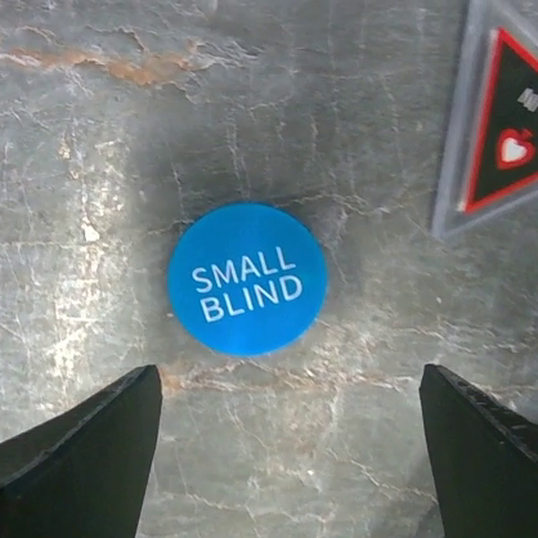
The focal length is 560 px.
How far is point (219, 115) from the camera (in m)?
0.16
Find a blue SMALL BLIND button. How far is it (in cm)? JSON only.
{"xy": [249, 263], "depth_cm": 17.4}
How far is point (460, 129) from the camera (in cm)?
17.0
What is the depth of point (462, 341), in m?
0.20
